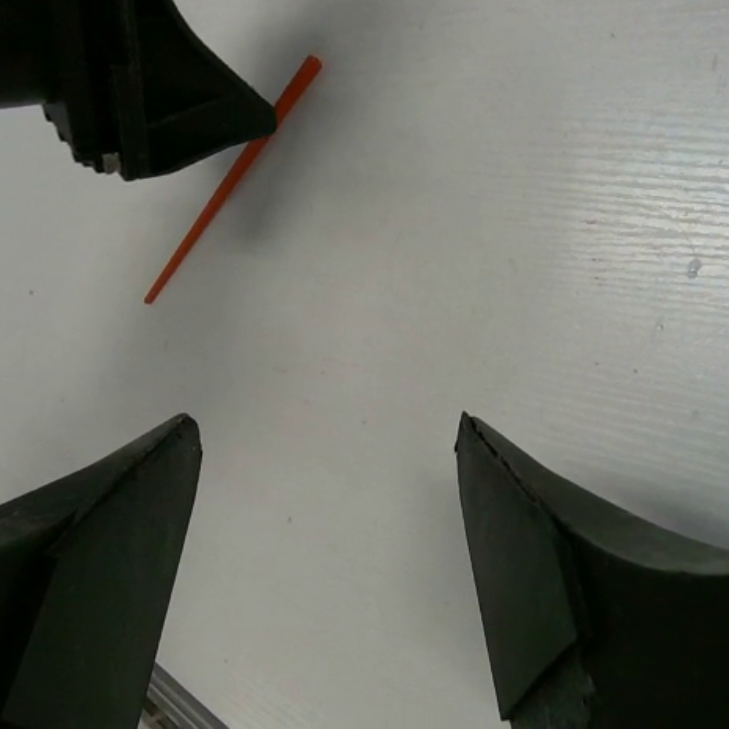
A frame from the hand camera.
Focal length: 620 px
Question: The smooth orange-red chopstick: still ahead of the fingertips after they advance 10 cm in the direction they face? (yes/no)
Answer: yes

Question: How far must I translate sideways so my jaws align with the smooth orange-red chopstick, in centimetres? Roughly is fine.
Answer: 2 cm to the left

